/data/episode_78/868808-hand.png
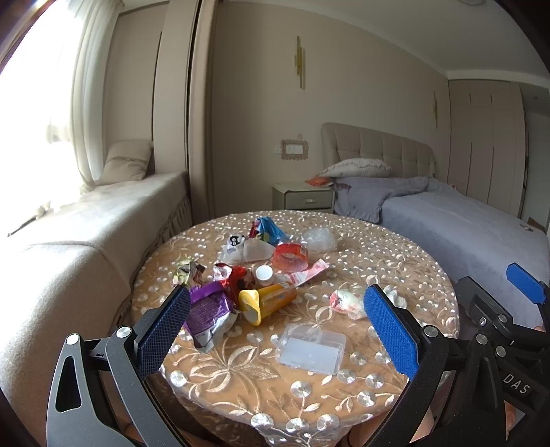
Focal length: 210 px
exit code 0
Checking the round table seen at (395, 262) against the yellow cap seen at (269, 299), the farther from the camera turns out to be the round table.
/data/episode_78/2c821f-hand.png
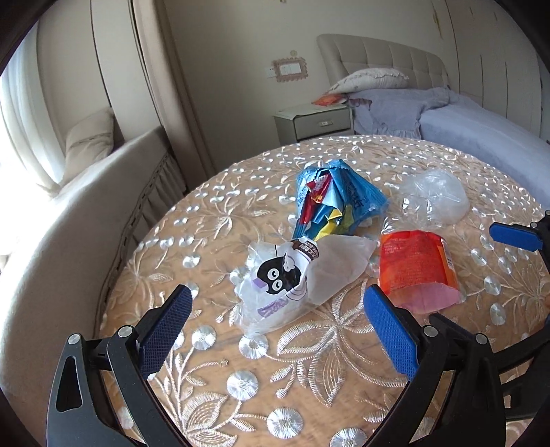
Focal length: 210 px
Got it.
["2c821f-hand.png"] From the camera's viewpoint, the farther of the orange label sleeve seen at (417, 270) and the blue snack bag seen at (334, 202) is the blue snack bag.
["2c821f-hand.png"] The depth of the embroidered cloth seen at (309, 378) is 12.1 centimetres.
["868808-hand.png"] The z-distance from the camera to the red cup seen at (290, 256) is 42.6 centimetres.
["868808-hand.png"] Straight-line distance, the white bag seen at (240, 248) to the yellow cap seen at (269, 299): 17.1 centimetres.
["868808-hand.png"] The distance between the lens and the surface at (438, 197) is 147.0 centimetres.
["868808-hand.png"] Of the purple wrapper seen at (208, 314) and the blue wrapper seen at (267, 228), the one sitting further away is the blue wrapper.
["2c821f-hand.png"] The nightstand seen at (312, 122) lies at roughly 125.1 centimetres from the camera.
